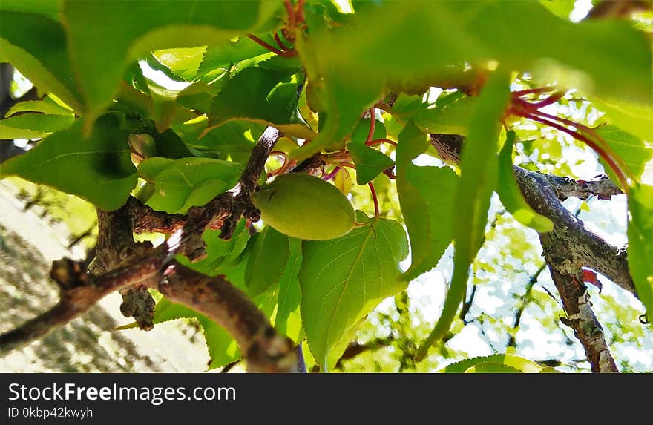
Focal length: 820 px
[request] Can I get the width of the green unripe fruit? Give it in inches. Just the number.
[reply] 0.8
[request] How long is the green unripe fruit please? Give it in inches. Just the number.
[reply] 1.3
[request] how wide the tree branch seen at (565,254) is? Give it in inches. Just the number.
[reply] 0.9
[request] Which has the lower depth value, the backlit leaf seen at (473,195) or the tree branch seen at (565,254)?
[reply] backlit leaf
